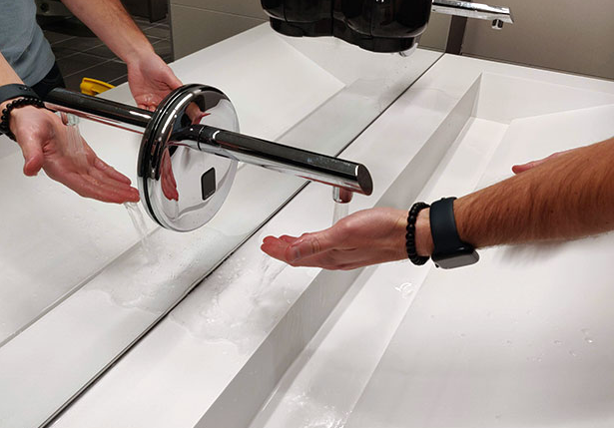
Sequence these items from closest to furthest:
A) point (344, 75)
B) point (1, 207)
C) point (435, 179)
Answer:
point (1, 207) → point (344, 75) → point (435, 179)

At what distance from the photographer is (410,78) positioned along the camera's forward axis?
1333mm

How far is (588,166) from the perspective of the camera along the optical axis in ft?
1.96

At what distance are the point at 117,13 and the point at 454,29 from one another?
1.25 meters

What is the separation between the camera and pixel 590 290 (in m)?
0.85

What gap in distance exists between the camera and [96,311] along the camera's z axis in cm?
64

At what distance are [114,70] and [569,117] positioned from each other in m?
1.13

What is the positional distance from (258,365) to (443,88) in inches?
34.8

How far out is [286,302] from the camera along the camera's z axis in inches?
28.8

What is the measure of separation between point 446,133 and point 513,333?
564mm

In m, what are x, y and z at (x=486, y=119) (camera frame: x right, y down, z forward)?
(0.45, -0.24, 1.45)

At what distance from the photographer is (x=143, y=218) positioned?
66 cm

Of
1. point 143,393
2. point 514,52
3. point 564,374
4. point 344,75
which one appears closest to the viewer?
point 143,393

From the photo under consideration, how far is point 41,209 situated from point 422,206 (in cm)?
43

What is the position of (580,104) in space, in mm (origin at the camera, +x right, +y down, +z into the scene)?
(650, -261, 1371)

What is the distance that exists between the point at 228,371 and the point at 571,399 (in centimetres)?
41

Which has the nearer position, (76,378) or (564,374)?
(76,378)

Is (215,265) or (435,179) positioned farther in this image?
(435,179)

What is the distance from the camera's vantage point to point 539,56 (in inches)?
66.7

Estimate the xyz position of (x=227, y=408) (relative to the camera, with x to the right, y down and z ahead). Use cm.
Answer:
(-9, 21, 63)

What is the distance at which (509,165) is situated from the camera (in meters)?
1.24

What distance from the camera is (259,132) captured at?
80cm
